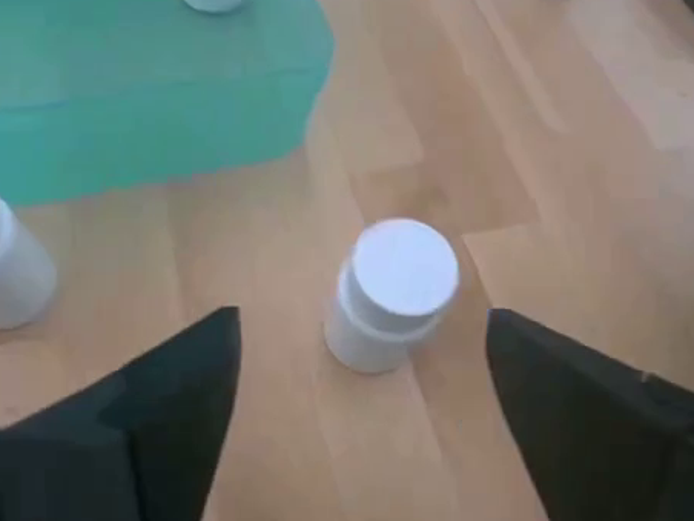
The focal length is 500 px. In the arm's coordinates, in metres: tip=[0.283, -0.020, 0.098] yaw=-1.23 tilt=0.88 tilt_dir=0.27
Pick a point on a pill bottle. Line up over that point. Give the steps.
Pill bottle: pixel (392, 294)
Spot straight below the gripper: (318, 433)
Gap right in the image ≈ 0.017 m
Gap up in the image ≈ 0.031 m
Image right, in the arm's axes = (cos(yaw), sin(yaw)) = (cos(-1.23), sin(-1.23)) = (0.334, -0.942)
Image up, in the arm's axes = (-sin(yaw), cos(yaw)) = (0.942, 0.334)
Move = gap right * image right + gap up * image up = 0.017 * (0.334, -0.942) + 0.031 * (0.942, 0.334) = (0.035, -0.006) m
Goal = tip + move = (0.283, -0.020) + (0.035, -0.006) = (0.318, -0.026) m
Distance to move = sqrt(0.035^2 + (-0.006)^2) = 0.036 m
Lined up to begin with (within 0.02 m)? 0.036 >= 0.02, so no
